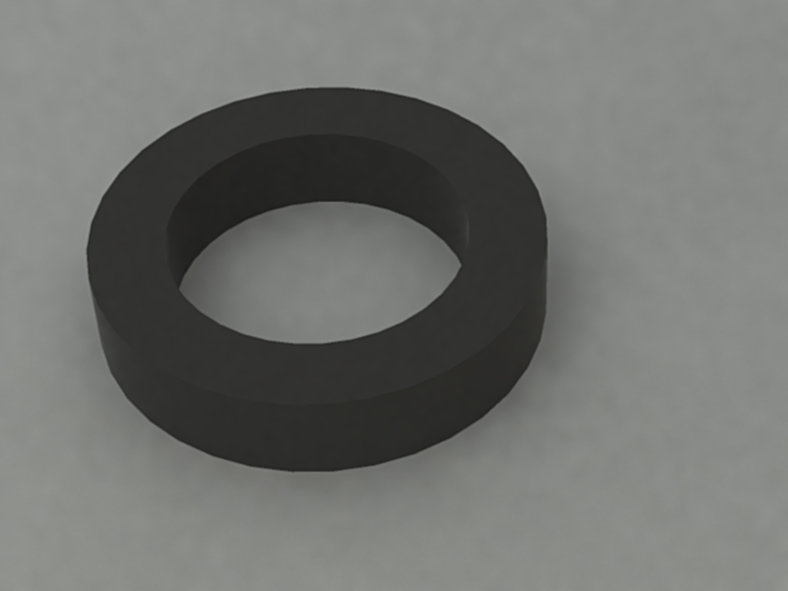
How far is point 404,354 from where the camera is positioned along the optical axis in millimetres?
486

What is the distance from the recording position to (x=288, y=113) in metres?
0.550

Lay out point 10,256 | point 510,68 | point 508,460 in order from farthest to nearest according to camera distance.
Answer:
point 510,68 > point 10,256 > point 508,460

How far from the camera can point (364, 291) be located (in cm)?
53.6

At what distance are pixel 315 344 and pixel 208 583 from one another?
6.2 cm

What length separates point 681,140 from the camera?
573mm

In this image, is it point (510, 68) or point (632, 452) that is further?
point (510, 68)

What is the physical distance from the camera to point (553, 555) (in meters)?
0.473

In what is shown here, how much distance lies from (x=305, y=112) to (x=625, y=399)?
4.62 inches

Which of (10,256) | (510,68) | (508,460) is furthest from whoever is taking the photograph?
(510,68)

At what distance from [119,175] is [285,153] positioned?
44 millimetres

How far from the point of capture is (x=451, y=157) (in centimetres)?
53.5

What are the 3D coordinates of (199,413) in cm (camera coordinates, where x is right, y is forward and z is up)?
(-4.6, 48.8, -2.8)

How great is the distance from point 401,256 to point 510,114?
0.064 meters

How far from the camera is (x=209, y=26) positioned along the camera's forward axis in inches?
24.30

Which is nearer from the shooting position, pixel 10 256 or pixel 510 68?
pixel 10 256

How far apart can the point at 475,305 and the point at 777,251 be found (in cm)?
9.3

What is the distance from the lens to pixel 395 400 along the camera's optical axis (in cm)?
48.0

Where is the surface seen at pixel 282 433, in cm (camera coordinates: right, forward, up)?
(-2.6, 48.4, -3.2)

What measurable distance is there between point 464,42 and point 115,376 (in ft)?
0.524

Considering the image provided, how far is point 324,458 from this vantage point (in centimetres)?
48.9

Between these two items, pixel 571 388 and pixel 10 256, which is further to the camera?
pixel 10 256

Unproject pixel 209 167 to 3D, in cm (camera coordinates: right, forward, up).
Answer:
(-4.8, 53.5, 3.3)
